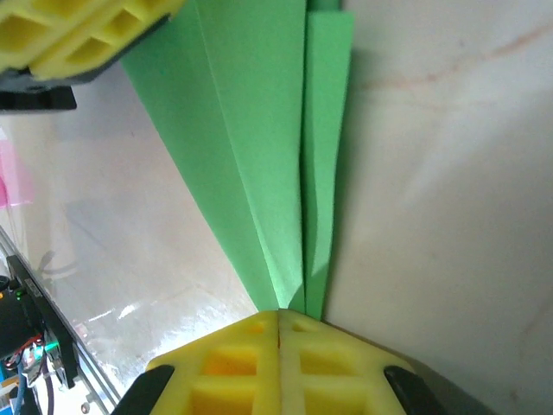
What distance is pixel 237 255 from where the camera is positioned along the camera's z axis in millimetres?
100

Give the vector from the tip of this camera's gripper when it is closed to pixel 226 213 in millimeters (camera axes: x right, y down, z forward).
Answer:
(-15, -32, 6)

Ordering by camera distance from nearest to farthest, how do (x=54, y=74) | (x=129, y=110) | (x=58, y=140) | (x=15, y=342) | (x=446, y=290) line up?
(x=446, y=290), (x=54, y=74), (x=129, y=110), (x=58, y=140), (x=15, y=342)

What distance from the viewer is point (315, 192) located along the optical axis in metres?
0.074

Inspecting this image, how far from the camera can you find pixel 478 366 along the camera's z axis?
60 mm

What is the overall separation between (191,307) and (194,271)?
18 millimetres

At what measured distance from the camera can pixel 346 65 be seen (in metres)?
0.062

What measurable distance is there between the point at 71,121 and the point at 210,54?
5.13 inches

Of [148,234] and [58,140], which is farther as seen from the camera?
[58,140]

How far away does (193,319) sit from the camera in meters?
0.133

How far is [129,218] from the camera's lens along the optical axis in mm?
153

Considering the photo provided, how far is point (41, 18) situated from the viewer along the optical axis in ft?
0.203

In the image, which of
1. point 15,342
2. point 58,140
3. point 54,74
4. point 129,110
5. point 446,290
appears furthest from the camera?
point 15,342

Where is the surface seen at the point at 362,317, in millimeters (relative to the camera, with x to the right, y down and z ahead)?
(20, 25, 76)

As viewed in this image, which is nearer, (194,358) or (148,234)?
(194,358)

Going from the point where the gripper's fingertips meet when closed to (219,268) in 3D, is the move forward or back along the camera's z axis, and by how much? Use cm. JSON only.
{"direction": "forward", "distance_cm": 1.8}

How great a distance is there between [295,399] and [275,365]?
10mm

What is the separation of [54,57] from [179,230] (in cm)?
6.6

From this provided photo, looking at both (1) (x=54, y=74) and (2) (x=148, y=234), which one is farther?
(2) (x=148, y=234)

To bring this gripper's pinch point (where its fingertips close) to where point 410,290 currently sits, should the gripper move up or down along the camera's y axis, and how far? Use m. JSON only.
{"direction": "up", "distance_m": 0.017}

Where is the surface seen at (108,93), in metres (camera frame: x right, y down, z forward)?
(-0.068, -0.047, 0.138)

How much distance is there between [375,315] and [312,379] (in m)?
0.021

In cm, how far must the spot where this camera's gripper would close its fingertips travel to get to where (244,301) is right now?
1.7

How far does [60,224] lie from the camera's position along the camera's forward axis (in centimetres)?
24.2

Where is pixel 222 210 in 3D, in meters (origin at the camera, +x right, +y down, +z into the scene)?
(-0.015, 0.001, 0.101)

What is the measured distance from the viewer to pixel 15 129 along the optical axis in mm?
270

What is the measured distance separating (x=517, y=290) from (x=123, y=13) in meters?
0.097
